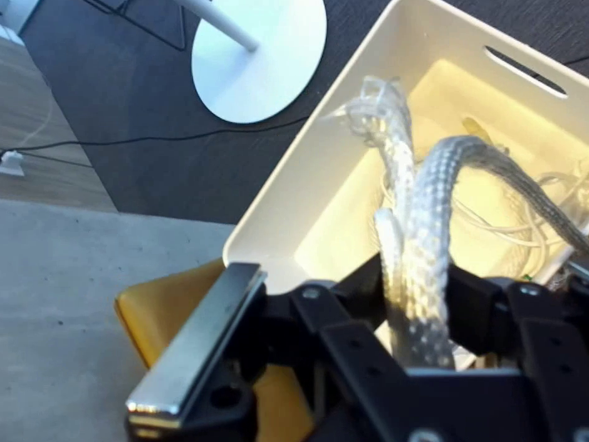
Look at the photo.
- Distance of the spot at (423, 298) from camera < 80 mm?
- No
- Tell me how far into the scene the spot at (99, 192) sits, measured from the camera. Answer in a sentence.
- The range from the camera to the spot at (99, 192) is 1985 mm.
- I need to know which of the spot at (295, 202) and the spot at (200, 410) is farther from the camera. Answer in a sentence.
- In this photo, of the spot at (295, 202) and the spot at (200, 410), the more distant one is the spot at (295, 202).
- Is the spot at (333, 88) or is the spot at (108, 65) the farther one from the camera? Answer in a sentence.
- Comparing the spot at (108, 65) and the spot at (333, 88), the more distant object is the spot at (108, 65).
